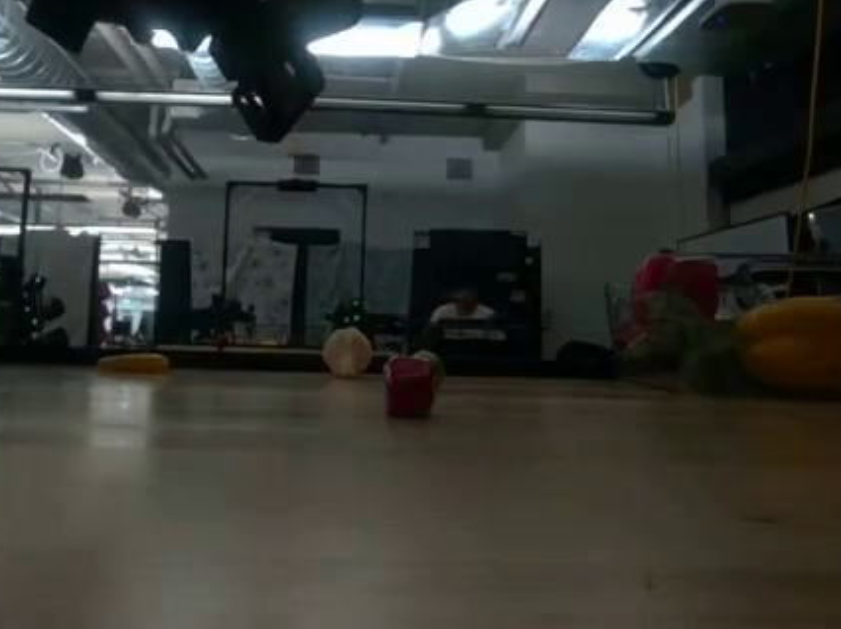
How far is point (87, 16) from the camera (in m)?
0.379
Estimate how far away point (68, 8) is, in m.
0.380
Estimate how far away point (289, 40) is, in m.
0.300
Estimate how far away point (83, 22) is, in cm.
39.2
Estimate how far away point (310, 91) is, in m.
0.388
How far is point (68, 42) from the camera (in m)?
0.389
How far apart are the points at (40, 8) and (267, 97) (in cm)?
13.9
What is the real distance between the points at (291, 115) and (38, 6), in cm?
15.7
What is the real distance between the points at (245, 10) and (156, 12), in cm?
4.4
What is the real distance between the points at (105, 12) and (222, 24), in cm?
7.6
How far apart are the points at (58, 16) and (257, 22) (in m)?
0.144
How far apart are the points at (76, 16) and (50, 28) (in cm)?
1.8
